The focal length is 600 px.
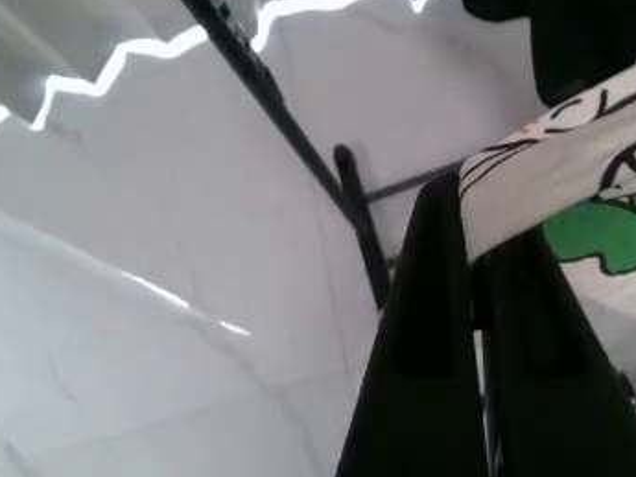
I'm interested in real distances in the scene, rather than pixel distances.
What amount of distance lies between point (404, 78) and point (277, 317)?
0.559m

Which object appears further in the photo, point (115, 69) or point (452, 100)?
point (115, 69)

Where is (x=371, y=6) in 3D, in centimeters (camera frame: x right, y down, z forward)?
(12.1, -52.8, 133.3)

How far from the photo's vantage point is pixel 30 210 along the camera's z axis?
1.387 metres

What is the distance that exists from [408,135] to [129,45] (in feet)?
2.346

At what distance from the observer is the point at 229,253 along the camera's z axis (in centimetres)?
122.0

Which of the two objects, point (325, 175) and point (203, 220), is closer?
point (325, 175)

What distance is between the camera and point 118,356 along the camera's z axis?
47.56 inches

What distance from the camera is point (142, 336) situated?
1209 millimetres

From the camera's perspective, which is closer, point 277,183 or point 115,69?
point 277,183

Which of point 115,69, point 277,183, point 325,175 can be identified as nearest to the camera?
point 325,175

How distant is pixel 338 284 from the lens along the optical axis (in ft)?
3.718

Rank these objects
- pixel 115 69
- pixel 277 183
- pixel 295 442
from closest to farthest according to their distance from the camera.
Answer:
pixel 295 442 → pixel 277 183 → pixel 115 69

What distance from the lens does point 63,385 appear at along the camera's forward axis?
121.7 centimetres

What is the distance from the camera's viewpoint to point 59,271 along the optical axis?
131.1cm

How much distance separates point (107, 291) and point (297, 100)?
0.547m

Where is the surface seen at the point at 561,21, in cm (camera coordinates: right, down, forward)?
(27.7, -25.0, 64.1)

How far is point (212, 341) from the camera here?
45.88 inches

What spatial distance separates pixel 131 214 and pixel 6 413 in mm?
430

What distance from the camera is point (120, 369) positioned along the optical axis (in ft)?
3.931

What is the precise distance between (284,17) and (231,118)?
28.1cm

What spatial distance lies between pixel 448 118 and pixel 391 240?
0.282m

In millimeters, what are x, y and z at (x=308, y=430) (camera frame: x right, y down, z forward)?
(-12, 329, 1061)
